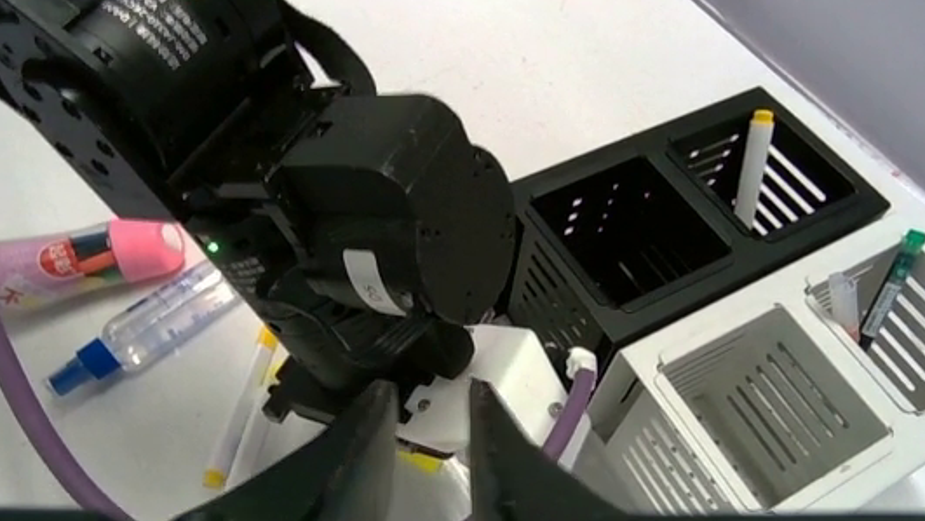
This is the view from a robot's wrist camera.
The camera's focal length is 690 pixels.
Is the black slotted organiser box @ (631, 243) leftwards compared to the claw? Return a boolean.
false
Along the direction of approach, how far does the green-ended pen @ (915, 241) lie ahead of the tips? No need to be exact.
7 inches
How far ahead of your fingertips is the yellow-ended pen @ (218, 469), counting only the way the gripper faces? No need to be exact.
4 inches
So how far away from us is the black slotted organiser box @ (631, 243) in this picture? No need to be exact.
16 inches
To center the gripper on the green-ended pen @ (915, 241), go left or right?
right
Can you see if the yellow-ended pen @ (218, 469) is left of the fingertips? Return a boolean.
true
